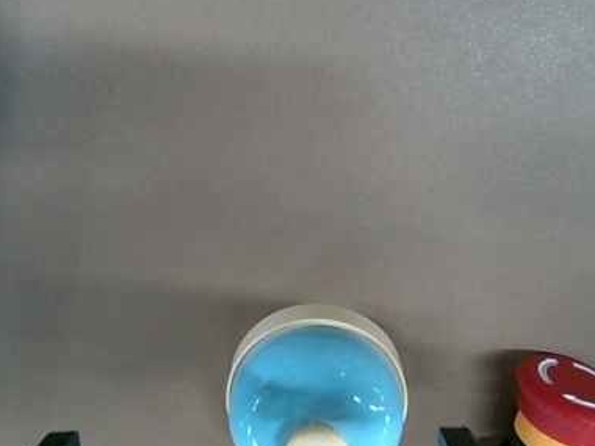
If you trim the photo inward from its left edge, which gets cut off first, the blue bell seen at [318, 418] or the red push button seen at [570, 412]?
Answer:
the blue bell
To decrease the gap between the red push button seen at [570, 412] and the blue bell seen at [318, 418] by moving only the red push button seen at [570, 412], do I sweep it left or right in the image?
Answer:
left
